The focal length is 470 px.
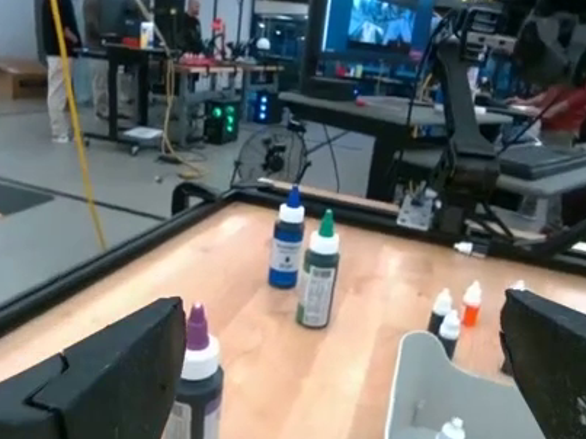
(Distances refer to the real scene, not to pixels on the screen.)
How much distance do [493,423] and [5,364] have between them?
36.0 cm

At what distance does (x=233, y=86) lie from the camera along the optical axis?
163.05 inches

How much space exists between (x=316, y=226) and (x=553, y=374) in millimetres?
635

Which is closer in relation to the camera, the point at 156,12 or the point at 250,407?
the point at 250,407

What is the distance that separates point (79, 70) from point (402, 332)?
445.2cm

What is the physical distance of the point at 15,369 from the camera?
0.350 m

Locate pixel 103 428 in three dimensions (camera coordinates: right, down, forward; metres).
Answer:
(-0.028, 0.031, 0.070)

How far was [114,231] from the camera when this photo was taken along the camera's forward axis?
229.7 cm

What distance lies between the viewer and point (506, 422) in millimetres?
322

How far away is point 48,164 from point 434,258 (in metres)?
3.197

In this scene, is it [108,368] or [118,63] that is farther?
[118,63]

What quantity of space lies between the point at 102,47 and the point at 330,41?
284.0cm

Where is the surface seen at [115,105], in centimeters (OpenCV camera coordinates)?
(-134.2, -86.4, 356.9)

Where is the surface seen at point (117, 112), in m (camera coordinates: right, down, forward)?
(-1.339, -0.813, 3.589)

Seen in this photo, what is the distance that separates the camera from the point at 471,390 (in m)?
0.321

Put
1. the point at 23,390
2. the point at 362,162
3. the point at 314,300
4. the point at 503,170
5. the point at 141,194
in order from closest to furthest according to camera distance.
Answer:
the point at 23,390 < the point at 314,300 < the point at 503,170 < the point at 141,194 < the point at 362,162

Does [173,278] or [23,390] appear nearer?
[23,390]

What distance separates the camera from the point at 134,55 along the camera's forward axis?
3.504 m

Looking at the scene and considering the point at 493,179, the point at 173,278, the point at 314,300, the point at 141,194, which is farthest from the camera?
the point at 141,194

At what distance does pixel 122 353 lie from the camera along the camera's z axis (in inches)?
2.99

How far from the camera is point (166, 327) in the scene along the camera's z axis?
9.3 cm

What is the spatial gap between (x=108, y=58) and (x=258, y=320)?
11.654ft

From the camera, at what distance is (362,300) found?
1.703ft
